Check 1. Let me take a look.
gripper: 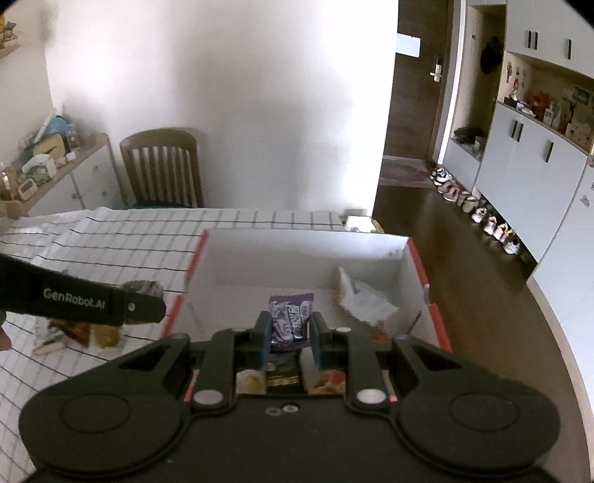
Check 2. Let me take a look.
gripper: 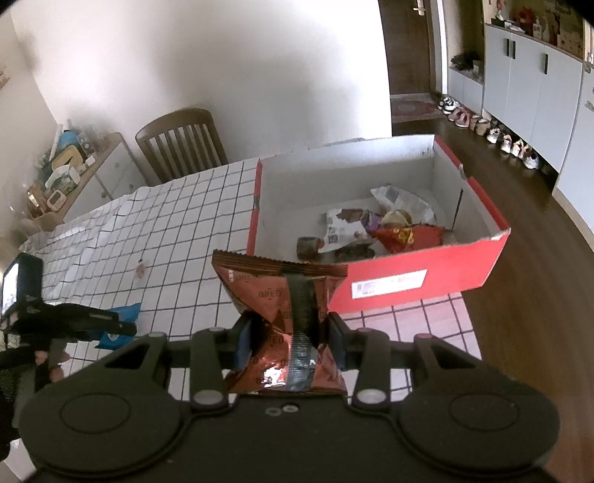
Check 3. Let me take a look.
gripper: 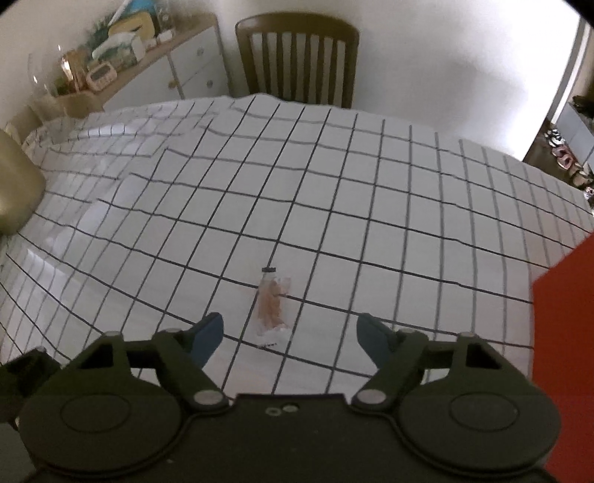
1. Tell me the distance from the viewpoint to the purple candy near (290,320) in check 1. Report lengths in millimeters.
Looks like 131 millimeters.
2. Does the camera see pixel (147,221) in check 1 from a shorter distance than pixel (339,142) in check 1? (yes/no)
Yes
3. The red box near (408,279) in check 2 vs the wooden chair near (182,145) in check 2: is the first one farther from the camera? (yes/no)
No
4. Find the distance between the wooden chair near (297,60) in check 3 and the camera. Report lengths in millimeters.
Around 790 millimeters.
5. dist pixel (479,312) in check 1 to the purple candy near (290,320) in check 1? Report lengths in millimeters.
Just about 1556 millimeters.
